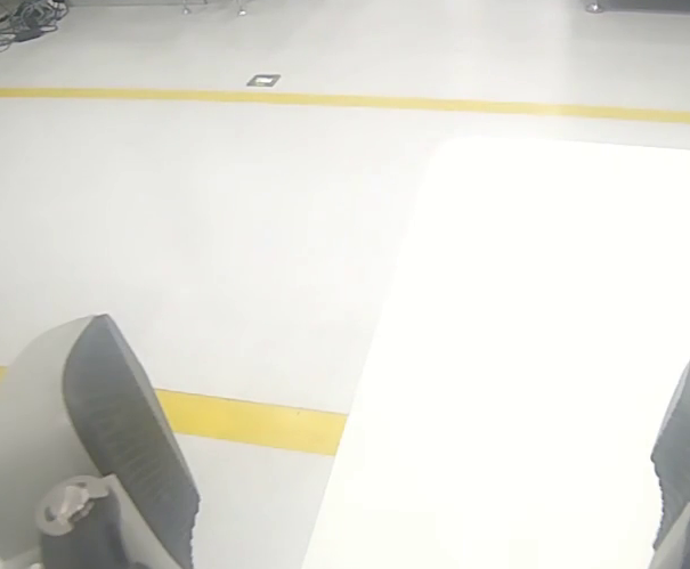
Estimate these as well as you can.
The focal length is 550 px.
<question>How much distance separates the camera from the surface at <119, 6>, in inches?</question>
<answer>142.8 inches</answer>
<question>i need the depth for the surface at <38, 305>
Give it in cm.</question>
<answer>157.1 centimetres</answer>
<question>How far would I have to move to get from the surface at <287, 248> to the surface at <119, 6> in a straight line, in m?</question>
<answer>2.840 metres</answer>
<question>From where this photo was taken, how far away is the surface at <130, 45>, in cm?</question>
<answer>305.3 centimetres</answer>
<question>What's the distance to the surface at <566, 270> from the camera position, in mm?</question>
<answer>412 millimetres</answer>
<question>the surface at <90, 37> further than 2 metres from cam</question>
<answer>yes</answer>
